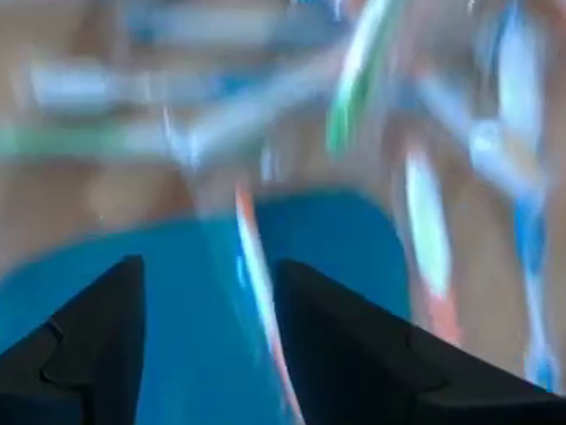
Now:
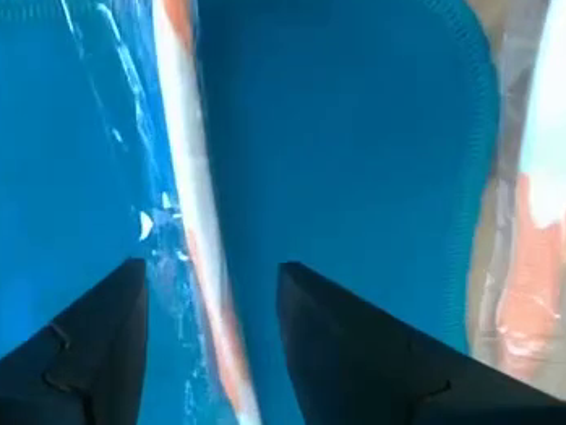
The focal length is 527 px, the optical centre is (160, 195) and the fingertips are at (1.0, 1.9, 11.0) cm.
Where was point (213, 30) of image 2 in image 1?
[266, 227]
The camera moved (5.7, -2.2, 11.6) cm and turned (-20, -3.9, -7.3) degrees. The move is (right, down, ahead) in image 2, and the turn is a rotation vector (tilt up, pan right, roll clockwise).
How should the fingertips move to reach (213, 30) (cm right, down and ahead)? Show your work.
Match in image 1: (266, 227)
Lens distortion: small
Without the rotation = (266, 227) rotated by (20, 3.9, 7.3) degrees = (316, 55)
Shift in x = 316 - 213 = 103 px
Pixels from centre = 316 - 160 = 156 px
Depth = (focal length · move right - pixels from centre · move ahead) / shift = (527 · 5.7 - 156 · 11.6) / 103 = (3003.9 - 1809.6) / 103 = 1194.3 / 103 = 11.6 cm
Right of the camera = (x - centre x) · depth / focal length = (213 - 160) · 11.6 / 527 = 1.2 cm
Down from the camera = (y - centre y) · depth / focal length = (30 - 195) · 11.6 / 527 = -3.6 cm
Offset = (right, down, depth) - fingertips = (1.2, -3.6, 11.6) - (1.0, 1.9, 11.0) = (0.2, -5.5, 0.6) cm
Between the fingers? no
